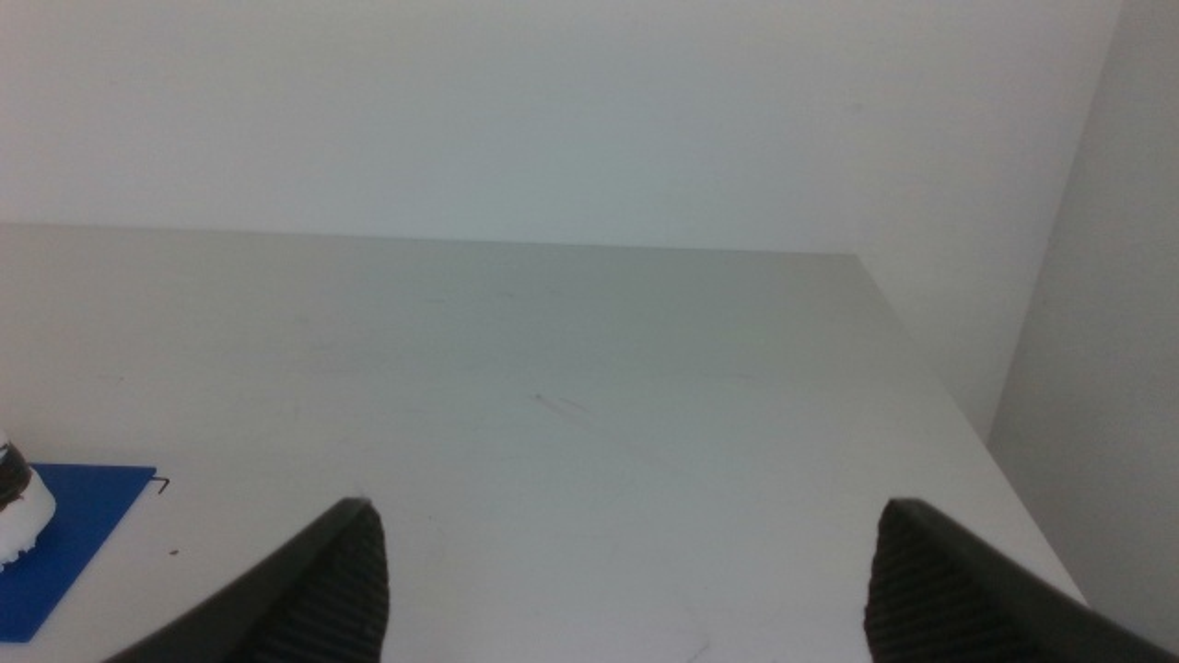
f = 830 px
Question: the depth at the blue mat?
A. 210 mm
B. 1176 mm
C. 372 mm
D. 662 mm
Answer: C

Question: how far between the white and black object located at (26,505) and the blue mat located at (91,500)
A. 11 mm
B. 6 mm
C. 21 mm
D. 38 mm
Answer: D

